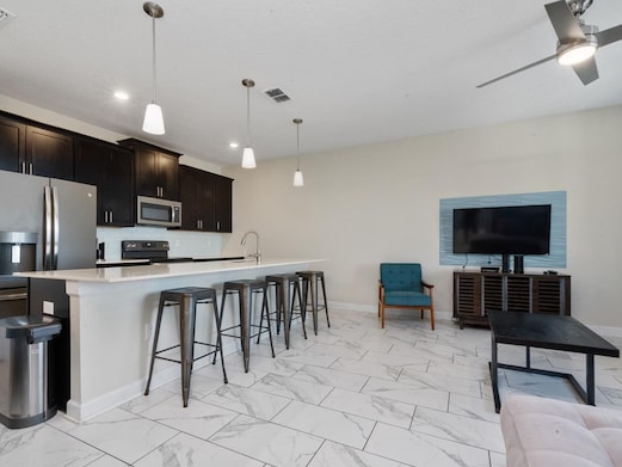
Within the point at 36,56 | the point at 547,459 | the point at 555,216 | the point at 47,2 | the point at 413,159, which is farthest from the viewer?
the point at 413,159

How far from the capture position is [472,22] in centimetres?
224

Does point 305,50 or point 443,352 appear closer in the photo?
point 305,50

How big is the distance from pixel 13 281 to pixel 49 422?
1660 millimetres

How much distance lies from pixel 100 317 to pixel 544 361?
380 cm

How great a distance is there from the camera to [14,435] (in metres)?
1.76

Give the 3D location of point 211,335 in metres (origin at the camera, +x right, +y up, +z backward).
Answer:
(-0.95, -0.98, -2.91)

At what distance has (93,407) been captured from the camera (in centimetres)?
194

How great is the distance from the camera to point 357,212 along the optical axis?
5.09 meters

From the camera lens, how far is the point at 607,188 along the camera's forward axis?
367 cm

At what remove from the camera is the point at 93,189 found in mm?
3359

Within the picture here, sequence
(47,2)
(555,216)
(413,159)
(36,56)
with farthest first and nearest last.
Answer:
1. (413,159)
2. (555,216)
3. (36,56)
4. (47,2)

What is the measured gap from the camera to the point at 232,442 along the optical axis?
66.6 inches

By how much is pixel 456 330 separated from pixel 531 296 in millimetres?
971

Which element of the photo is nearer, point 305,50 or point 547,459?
point 547,459

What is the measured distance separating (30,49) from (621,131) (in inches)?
243

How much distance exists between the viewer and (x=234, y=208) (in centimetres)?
635

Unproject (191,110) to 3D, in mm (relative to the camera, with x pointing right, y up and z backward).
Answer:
(-1455, 1499, -3743)

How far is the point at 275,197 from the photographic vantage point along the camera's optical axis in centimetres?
587

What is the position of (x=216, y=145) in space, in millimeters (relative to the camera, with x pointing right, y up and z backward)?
(-1555, 1457, -5054)

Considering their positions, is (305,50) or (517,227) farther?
(517,227)

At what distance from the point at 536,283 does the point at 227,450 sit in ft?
12.6

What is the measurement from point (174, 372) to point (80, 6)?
278 cm
